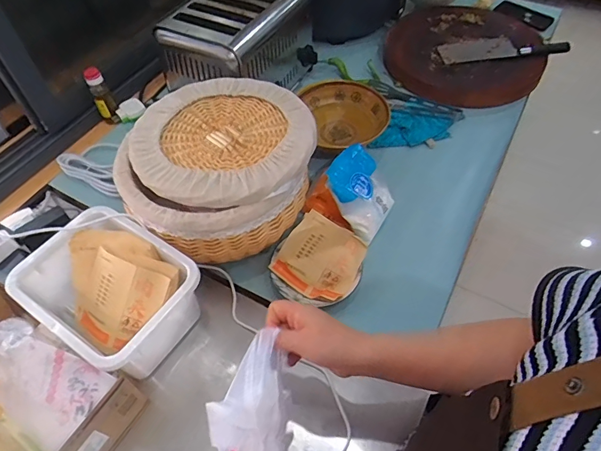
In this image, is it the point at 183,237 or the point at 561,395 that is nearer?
the point at 561,395

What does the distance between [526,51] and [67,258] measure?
3.604ft

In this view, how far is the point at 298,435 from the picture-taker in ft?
1.912

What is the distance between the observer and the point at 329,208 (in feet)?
2.592

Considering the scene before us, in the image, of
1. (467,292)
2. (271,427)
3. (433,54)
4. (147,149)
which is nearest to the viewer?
(271,427)

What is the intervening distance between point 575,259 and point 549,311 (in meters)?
2.039

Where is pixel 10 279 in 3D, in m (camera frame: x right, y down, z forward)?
(-0.415, 0.077, 0.608)

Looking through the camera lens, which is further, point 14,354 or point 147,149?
point 147,149

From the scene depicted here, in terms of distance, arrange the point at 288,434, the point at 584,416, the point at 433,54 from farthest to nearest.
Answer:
the point at 433,54 > the point at 288,434 > the point at 584,416

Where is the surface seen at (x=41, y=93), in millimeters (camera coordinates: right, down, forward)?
(-526, -269, 860)

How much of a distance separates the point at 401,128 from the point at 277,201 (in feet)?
1.403

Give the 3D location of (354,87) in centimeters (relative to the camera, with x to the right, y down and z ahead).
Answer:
(11.7, -30.1, 92.7)

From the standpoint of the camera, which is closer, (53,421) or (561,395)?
(561,395)

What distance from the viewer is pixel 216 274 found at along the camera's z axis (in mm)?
740

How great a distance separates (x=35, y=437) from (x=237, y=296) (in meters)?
0.326

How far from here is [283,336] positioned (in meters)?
0.467

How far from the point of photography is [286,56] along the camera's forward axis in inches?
41.54

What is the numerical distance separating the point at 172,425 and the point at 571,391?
52.6 centimetres

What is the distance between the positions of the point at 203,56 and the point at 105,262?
436 millimetres

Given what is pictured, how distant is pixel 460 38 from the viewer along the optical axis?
3.591 ft

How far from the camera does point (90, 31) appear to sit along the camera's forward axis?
1076mm

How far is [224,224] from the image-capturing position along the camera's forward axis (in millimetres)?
621

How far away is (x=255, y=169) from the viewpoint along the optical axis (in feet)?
2.106
